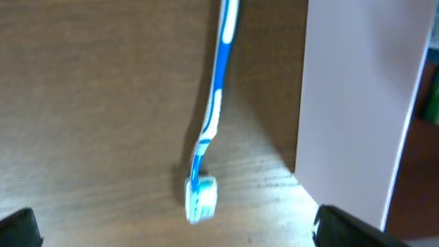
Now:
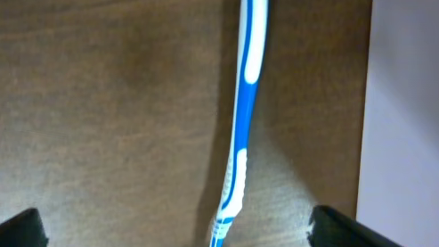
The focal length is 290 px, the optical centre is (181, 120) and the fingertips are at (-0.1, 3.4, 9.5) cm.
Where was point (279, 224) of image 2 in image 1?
[242, 152]
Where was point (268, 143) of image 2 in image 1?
[237, 90]
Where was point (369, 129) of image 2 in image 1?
[305, 85]
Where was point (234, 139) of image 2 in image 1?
[213, 82]
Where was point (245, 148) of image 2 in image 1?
[220, 89]
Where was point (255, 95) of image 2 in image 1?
[229, 54]
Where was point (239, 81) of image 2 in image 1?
[219, 42]
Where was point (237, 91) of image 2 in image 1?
[217, 49]
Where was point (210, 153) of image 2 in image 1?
[197, 94]
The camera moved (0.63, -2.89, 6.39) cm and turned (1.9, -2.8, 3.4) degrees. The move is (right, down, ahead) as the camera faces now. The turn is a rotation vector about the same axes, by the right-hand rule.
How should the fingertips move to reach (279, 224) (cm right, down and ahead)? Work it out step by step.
Same point in image 1: (242, 152)
Lens distortion: small
With the camera's turn undone = (242, 152) rotated by (-1.9, 2.8, -3.4) degrees = (259, 158)
Shift in y = 158 - 224 = -66 px
Pixels from centre = 158 - 120 = 38 px
Depth = (focal length * move down - pixels from centre * move ahead) / shift = (290 * (-2.89) - 38 * 6.39) / (-66) = (-838.1 - 242.82) / (-66) = -1080.92 / (-66) = 16.4 cm
Right of the camera = (x - centre x) * depth / focal length = (279 - 181) * 16.4 / 290 = 5.5 cm
Down from the camera = (y - centre y) * depth / focal length = (224 - 120) * 16.4 / 290 = 5.9 cm
From the fingertips = (right, down, depth) - fingertips = (5.5, 5.9, 16.4) - (-0.1, 3.4, 9.5) = (5.6, 2.5, 6.9) cm
If I closed now, would that point be between the fingertips? no
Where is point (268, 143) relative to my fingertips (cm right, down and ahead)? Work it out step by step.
Same point in image 1: (237, 90)
Lens distortion: small
With the camera's turn undone = (237, 90) rotated by (-1.9, 2.8, -3.4) degrees = (250, 96)
Shift in y = 96 - 143 = -47 px
Pixels from centre = 96 - 120 = -24 px
Depth = (focal length * move down - pixels from centre * move ahead) / shift = (290 * (-2.89) - (-24) * 6.39) / (-47) = (-838.1 - (-153.36)) / (-47) = -684.74 / (-47) = 14.6 cm
Right of the camera = (x - centre x) * depth / focal length = (268 - 181) * 14.6 / 290 = 4.4 cm
Down from the camera = (y - centre y) * depth / focal length = (143 - 120) * 14.6 / 290 = 1.2 cm
From the fingertips = (right, down, depth) - fingertips = (4.4, 1.2, 14.6) - (-0.1, 3.4, 9.5) = (4.5, -2.2, 5.1) cm
If I closed now, would that point be between the fingertips? no
